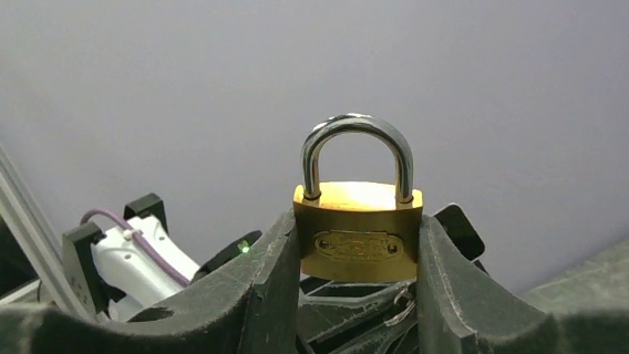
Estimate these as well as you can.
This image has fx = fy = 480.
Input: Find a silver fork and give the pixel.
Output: silver fork not found
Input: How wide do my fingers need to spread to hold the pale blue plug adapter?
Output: no pale blue plug adapter in view
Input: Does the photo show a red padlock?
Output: no
